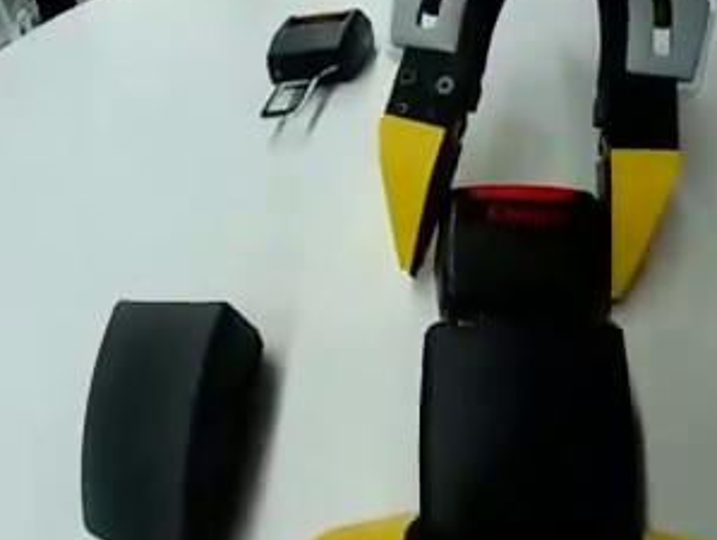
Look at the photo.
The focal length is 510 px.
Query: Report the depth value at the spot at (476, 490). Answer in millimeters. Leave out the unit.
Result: 98
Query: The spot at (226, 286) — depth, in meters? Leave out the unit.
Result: 0.191
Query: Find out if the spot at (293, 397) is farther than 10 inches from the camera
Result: nope
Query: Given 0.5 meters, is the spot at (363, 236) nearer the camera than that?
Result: yep
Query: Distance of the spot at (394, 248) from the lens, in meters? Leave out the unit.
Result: 0.183
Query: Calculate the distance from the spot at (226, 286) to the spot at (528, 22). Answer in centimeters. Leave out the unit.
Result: 22.8
